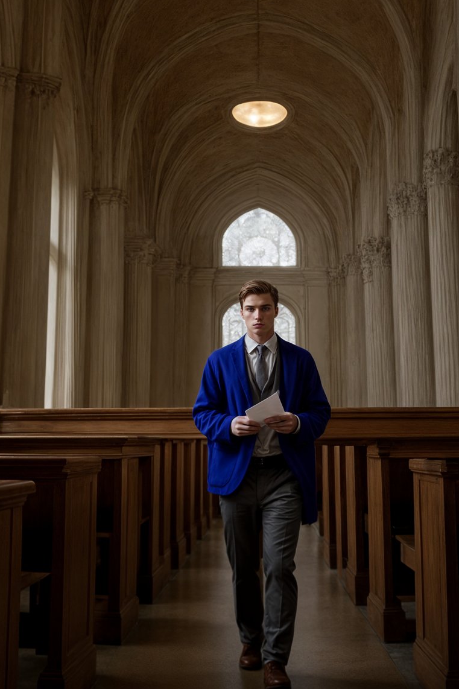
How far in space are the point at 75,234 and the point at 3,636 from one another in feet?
44.0

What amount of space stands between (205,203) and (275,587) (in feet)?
76.2

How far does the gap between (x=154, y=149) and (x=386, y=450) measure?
18824mm

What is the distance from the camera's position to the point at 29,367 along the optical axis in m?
10.7

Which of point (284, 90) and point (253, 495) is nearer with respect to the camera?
point (253, 495)

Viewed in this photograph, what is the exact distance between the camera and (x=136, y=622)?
4.95 metres

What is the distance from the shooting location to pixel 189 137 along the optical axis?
23228 mm

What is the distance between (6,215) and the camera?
1080 cm

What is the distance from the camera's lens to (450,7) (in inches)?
520

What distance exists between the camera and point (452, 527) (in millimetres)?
3392

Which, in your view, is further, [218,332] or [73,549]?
[218,332]

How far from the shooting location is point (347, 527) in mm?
5791

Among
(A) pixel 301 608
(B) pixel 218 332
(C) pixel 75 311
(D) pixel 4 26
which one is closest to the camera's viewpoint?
(A) pixel 301 608

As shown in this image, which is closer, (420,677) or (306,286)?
(420,677)

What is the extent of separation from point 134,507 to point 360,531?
1.59 meters

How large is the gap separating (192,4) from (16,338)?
34.3ft

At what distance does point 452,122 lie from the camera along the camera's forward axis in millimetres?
13841

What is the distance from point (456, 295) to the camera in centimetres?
1256

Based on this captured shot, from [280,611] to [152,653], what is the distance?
102 centimetres

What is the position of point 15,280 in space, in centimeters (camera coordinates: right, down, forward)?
(-285, -85, 1067)

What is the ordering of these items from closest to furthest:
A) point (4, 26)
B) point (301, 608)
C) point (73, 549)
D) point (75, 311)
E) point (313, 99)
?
1. point (73, 549)
2. point (301, 608)
3. point (4, 26)
4. point (75, 311)
5. point (313, 99)

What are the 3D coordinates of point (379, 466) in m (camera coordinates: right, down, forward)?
(0.86, 0.70, 4.59)

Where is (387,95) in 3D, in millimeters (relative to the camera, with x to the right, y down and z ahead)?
(3564, -5611, 17677)
